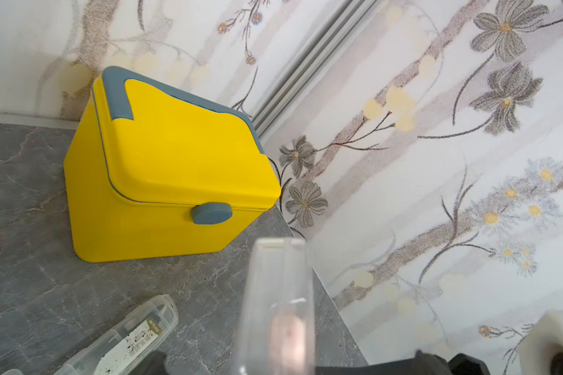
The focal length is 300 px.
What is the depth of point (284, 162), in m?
0.723
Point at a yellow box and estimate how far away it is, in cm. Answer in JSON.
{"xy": [172, 179], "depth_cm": 28.5}
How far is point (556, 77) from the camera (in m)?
0.463
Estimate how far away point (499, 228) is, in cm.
51.1
